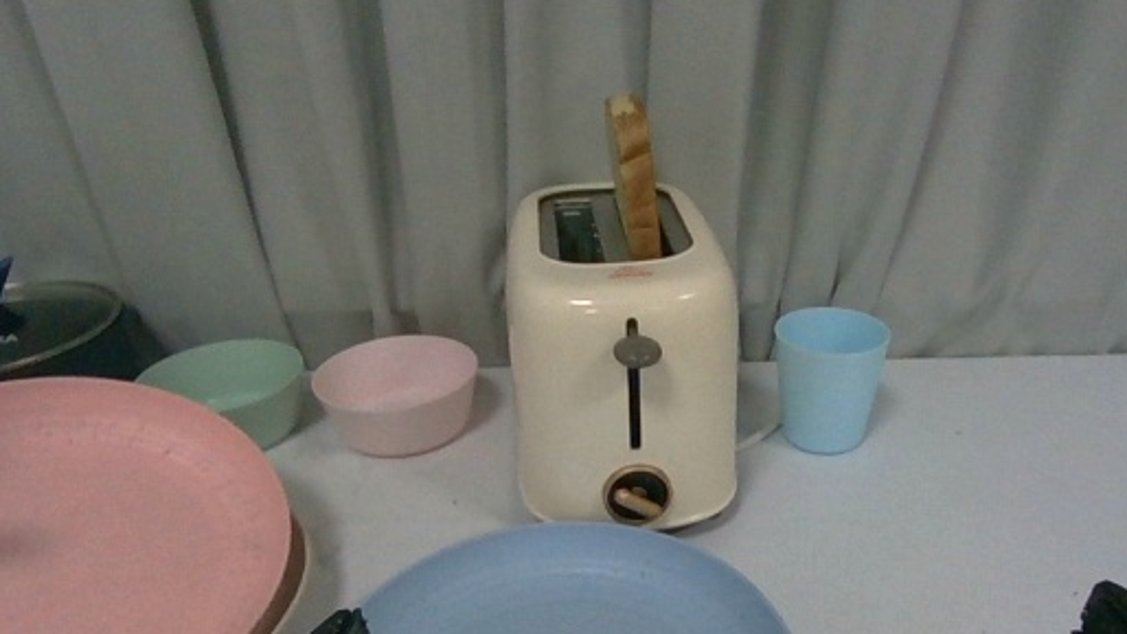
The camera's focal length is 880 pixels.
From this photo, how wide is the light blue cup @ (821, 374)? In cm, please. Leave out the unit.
6.5
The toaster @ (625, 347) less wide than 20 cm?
yes
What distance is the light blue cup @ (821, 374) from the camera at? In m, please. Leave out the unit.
0.579
